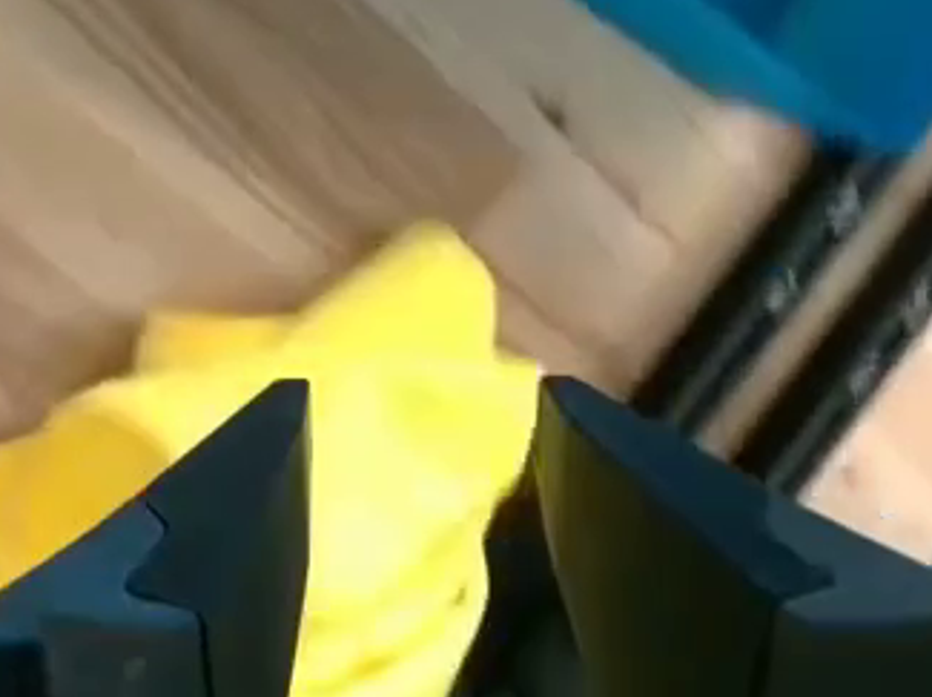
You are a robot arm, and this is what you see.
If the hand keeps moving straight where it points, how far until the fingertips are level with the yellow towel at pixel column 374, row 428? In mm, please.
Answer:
about 102 millimetres
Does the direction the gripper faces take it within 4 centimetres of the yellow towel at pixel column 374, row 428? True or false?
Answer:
false
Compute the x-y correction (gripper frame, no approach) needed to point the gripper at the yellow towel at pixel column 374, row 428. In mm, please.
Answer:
3 millimetres left, 63 millimetres down
